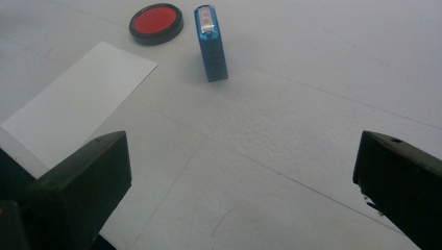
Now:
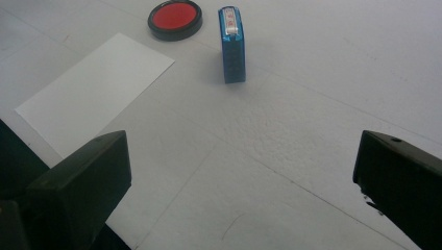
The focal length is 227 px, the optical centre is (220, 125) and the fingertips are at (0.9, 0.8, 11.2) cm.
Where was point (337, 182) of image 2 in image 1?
[324, 170]
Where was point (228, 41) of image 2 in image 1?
[205, 39]
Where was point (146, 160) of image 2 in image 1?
[133, 164]
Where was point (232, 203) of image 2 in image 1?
[221, 199]
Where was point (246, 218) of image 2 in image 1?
[235, 213]
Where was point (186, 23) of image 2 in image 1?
[166, 26]
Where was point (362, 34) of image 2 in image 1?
[341, 23]
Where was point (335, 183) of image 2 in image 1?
[322, 172]
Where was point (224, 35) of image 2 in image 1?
[201, 34]
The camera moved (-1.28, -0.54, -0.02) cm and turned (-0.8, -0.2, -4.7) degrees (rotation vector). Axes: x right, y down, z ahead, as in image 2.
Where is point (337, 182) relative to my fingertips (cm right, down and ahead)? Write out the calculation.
Match in image 1: (324, 170)
Lens distortion: small
Corrected for the turn = (324, 170) rotated by (0.8, 0.2, 4.7) degrees = (321, 175)
Disparity in x = 321 - 337 = -16 px
Pixels from centre = 321 - 220 = 101 px
Depth = (focal length * move right - pixels from centre * move ahead) / disparity = (227 * (-1.28) - 101 * (-0.02)) / (-16) = (-290.56 - (-2.02)) / (-16) = -288.54 / (-16) = 18.0 cm
Right of the camera = (x - centre x) * depth / focal length = (337 - 220) * 18.0 / 227 = 9.3 cm
Down from the camera = (y - centre y) * depth / focal length = (182 - 125) * 18.0 / 227 = 4.5 cm
Offset = (right, down, depth) - fingertips = (9.3, 4.5, 18.0) - (0.9, 0.8, 11.2) = (8.4, 3.7, 6.8) cm
Between the fingers? no
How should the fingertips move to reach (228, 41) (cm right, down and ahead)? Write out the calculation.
Match in image 1: (205, 39)
Lens distortion: small
Corrected for the turn = (205, 39) rotated by (0.8, 0.2, 4.7) degrees = (213, 34)
Disparity in x = 213 - 228 = -15 px
Pixels from centre = 213 - 220 = -7 px
Depth = (focal length * move right - pixels from centre * move ahead) / disparity = (227 * (-1.28) - (-7) * (-0.02)) / (-15) = (-290.56 - 0.14) / (-15) = -290.7 / (-15) = 19.4 cm
Right of the camera = (x - centre x) * depth / focal length = (228 - 220) * 19.4 / 227 = 0.7 cm
Down from the camera = (y - centre y) * depth / focal length = (41 - 125) * 19.4 / 227 = -7.2 cm
Offset = (right, down, depth) - fingertips = (0.7, -7.2, 19.4) - (0.9, 0.8, 11.2) = (-0.2, -8.0, 8.2) cm
Between the fingers? no
